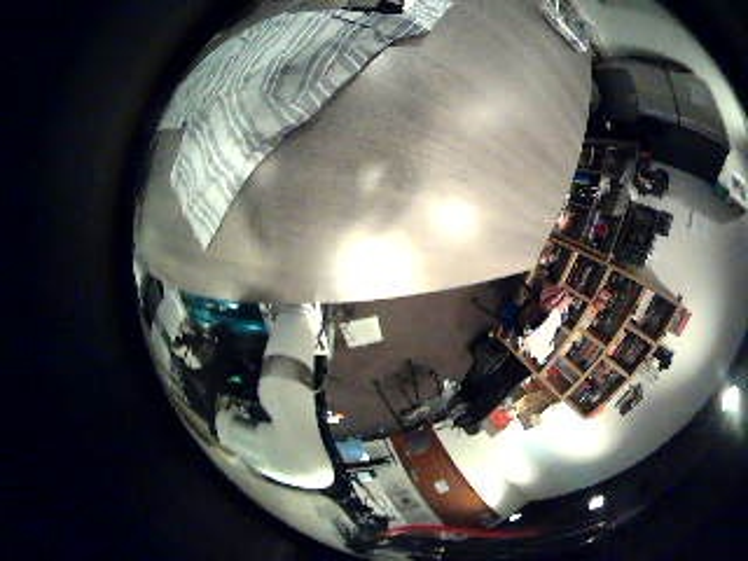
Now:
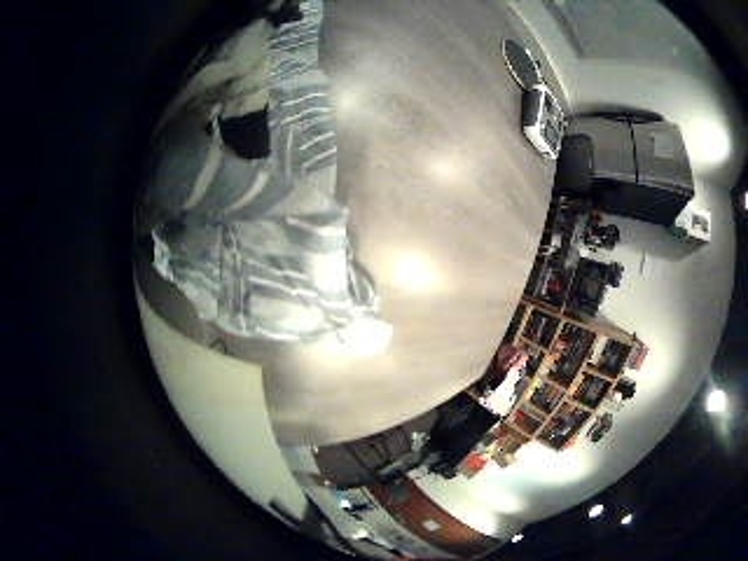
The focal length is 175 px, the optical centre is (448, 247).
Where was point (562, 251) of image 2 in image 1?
[611, 196]
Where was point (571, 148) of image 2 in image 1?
[611, 79]
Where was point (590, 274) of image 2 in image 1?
[639, 217]
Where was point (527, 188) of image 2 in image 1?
[561, 61]
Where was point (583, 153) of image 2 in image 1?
[623, 84]
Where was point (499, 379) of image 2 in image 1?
[540, 318]
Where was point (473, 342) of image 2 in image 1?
[525, 195]
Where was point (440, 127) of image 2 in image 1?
out of view
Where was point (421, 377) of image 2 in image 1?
[467, 208]
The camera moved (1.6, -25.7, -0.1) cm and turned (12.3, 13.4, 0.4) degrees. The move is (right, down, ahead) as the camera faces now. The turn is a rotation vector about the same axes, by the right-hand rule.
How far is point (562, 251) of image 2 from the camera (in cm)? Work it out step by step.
In image 1: (611, 196)
Lens distortion: too large to triangulate
Depth: about 185.2 cm
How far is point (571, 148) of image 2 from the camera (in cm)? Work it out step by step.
In image 1: (611, 79)
Lens distortion: too large to triangulate
Depth: about 103.5 cm
